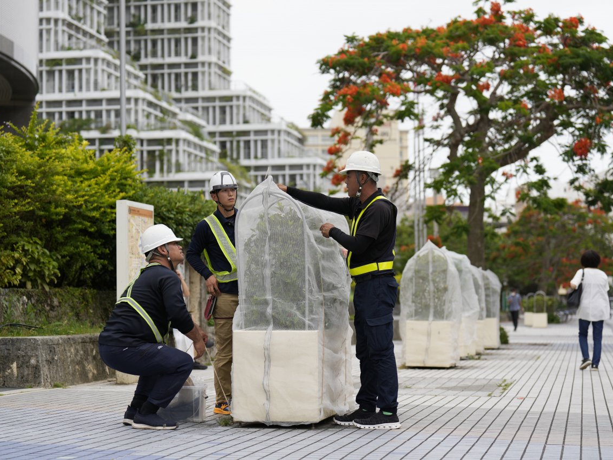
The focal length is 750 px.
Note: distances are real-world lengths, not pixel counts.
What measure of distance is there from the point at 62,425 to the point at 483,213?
14.2 meters

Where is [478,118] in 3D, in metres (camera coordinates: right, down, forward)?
(4.15, -2.68, 18.14)

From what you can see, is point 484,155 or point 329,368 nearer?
point 329,368

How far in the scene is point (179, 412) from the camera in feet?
20.8

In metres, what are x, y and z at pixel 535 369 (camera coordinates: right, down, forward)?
(3.78, 2.31, 12.41)

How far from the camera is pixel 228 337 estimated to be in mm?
6798

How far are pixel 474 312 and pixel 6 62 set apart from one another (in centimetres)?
1114

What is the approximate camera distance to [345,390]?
22.0ft

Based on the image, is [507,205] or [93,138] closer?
[507,205]

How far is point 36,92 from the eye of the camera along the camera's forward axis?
736 inches

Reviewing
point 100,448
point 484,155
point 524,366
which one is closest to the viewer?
point 100,448

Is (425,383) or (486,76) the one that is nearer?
(425,383)

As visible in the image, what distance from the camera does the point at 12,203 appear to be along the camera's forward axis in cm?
963

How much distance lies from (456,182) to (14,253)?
973cm

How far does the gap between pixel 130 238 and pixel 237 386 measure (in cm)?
375

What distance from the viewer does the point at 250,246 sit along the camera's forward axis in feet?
20.7

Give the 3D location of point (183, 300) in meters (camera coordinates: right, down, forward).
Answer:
(-0.97, 0.55, 5.93)

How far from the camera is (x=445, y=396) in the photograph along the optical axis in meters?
8.57

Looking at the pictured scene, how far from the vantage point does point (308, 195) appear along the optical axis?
21.5ft

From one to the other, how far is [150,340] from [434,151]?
13243mm

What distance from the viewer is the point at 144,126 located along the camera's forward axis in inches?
3136

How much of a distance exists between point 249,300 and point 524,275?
1801 inches

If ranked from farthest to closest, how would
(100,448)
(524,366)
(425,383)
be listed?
(524,366)
(425,383)
(100,448)
